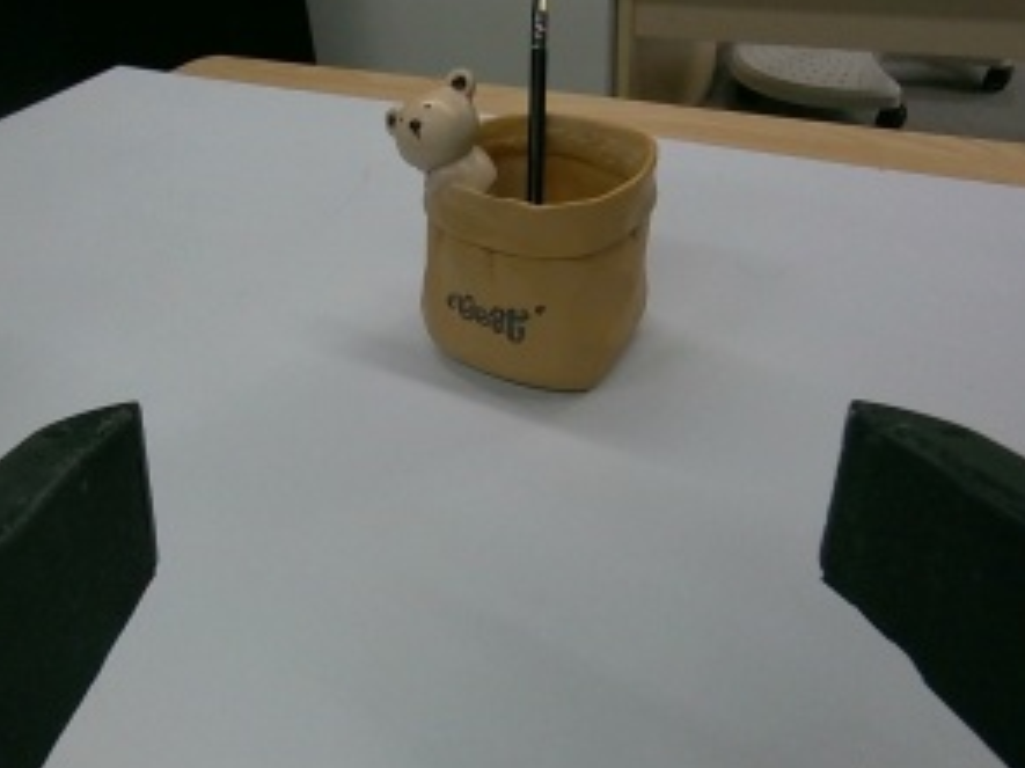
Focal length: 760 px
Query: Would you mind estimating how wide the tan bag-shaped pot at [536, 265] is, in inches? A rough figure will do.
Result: Looks like 3 in.
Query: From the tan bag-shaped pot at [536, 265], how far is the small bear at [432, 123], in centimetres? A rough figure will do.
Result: ~5 cm
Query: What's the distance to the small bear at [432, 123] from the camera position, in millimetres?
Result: That's 233 mm.
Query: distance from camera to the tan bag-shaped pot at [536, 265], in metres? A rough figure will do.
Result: Estimated at 0.24 m.
